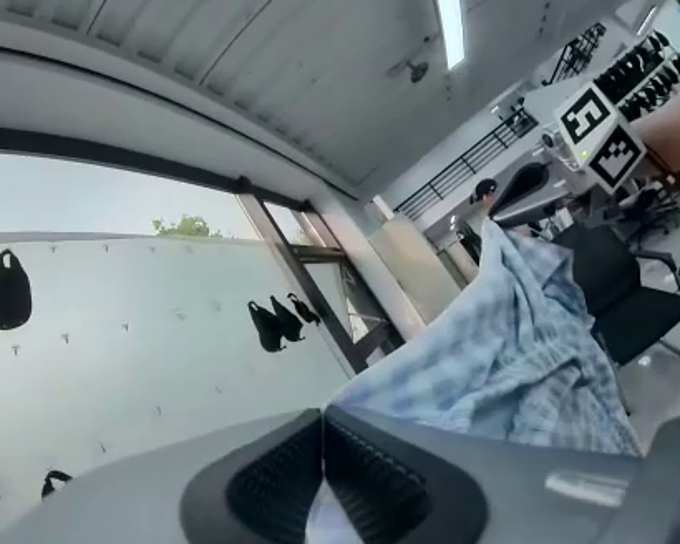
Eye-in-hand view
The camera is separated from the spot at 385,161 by 343.7 centimetres.
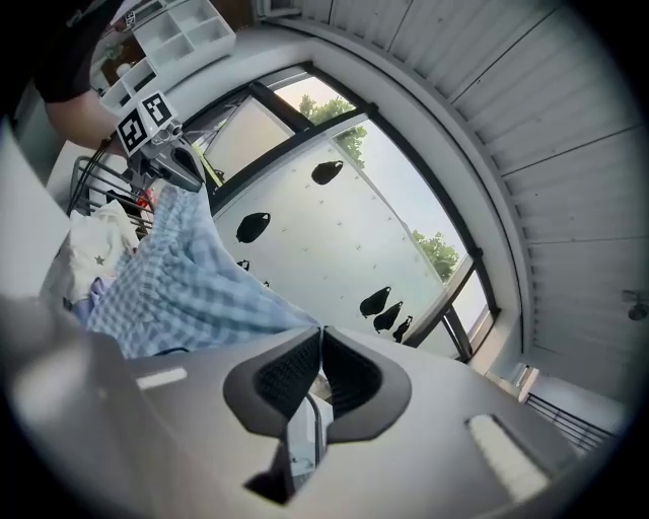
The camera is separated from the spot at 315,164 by 102.2 centimetres.
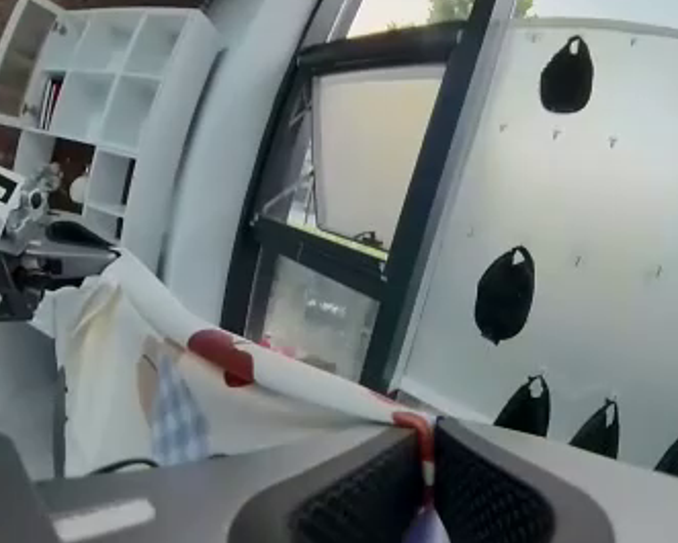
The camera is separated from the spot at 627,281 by 50.5 centimetres.
